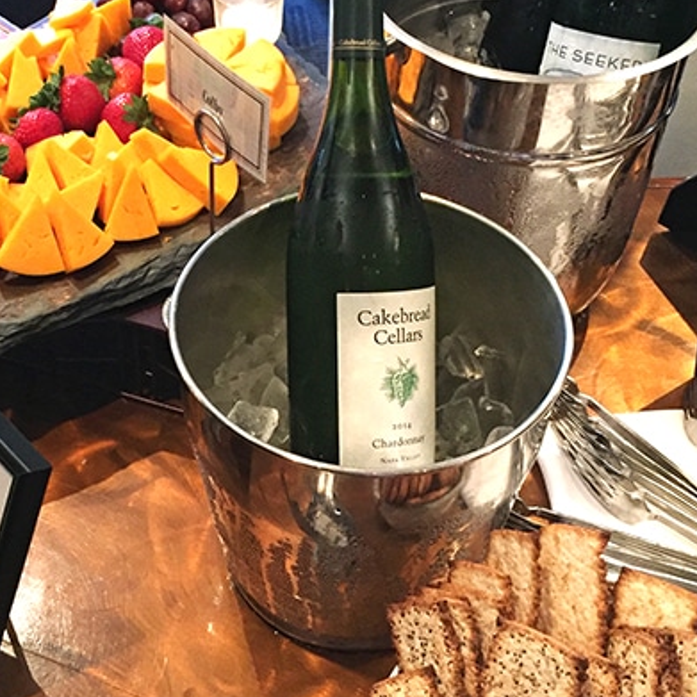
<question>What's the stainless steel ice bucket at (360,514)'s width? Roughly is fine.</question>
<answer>206 mm</answer>
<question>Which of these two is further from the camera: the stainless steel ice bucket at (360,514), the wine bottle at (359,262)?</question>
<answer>The wine bottle</answer>
